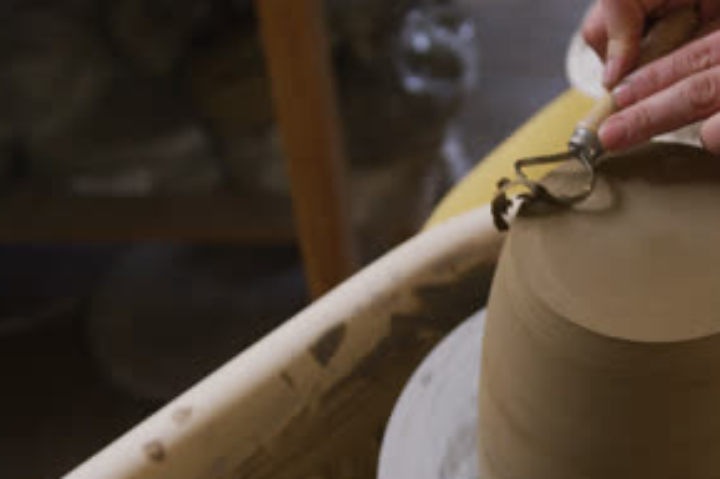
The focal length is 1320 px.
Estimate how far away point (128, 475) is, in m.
0.613
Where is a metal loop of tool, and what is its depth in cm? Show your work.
Pixel: (539, 188)
Opposite edges: (492, 208), (601, 150)
Size in the image = sqrt((601 - 492)**2 + (208 - 150)**2) = 123 px
Real size ~ 5.3 cm
Depth = focal length * real size / size in the image = 1320 * 5.3 / 123 = 56.9 cm
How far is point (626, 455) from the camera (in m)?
0.531
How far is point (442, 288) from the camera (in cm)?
72.4
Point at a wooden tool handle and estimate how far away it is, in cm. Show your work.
Pixel: (648, 53)
Opposite edges: (584, 128), (693, 8)
Size in the image = sqrt((693 - 584)**2 + (128 - 8)**2) = 162 px
Real size ~ 7.9 cm
Depth = focal length * real size / size in the image = 1320 * 7.9 / 162 = 64.4 cm
